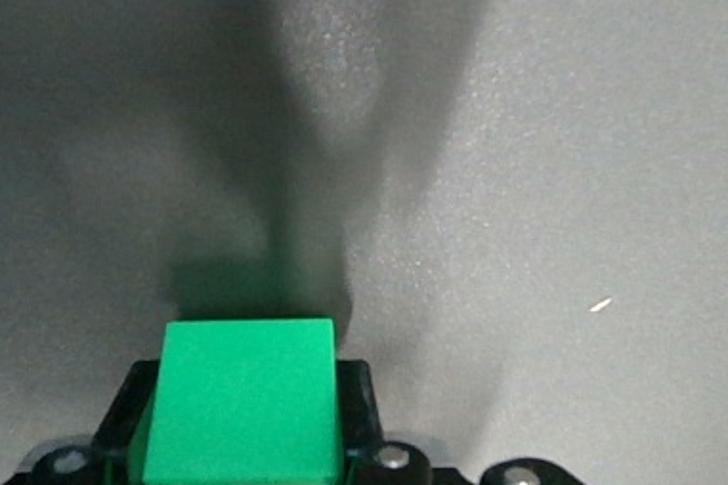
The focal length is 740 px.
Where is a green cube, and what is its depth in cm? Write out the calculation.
Location: (243, 463)
Edges: (149, 444), (338, 441)
Span in pixels = sqrt((338 - 149)**2 + (444 - 441)**2) = 189 px
Physical span ~ 3.2 cm
Depth = focal length * physical span / span in pixels = 740 * 3.2 / 189 = 12.5 cm
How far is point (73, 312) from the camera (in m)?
0.15
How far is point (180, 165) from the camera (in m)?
0.13
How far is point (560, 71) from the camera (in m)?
0.12
